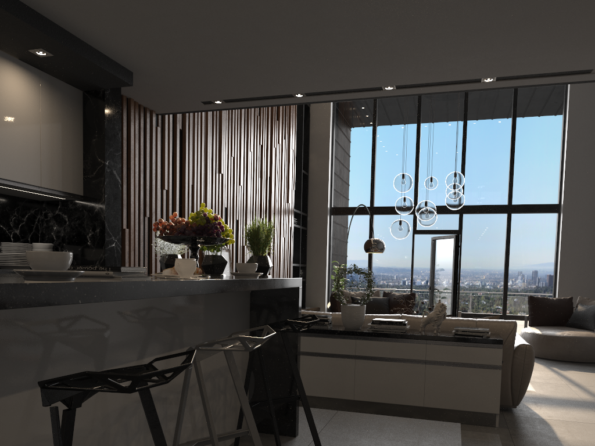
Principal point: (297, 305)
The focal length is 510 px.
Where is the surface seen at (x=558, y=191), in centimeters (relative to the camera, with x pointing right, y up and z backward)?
(476, 208, -928)

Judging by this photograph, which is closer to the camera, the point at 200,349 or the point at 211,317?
the point at 200,349

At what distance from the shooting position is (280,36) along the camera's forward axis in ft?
10.4

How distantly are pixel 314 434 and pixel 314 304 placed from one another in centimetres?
790

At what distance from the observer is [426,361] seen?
412 cm

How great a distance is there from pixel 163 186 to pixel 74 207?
43.4 inches

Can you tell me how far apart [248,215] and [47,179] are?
11.7ft

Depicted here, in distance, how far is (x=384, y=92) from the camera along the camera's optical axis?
4.11m

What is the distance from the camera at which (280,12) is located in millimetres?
2873

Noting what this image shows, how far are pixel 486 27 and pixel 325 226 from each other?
7.34 meters

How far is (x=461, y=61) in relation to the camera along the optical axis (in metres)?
3.47

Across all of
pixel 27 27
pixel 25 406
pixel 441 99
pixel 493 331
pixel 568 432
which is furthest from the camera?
pixel 441 99

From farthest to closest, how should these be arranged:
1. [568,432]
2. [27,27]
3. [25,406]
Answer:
[568,432] → [27,27] → [25,406]

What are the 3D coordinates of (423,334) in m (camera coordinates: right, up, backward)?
(1.03, -0.23, -4.16)

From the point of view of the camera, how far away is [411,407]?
13.7 ft

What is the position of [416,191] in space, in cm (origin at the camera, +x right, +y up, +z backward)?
(231, 223, -991)

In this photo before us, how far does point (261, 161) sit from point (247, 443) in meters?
5.44

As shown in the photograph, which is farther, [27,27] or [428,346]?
[428,346]

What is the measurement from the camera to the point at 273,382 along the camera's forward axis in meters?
2.93

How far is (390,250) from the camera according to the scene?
33.5 feet

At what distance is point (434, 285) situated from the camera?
10551 millimetres

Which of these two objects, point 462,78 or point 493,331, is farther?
point 493,331

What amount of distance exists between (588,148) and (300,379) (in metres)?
8.64
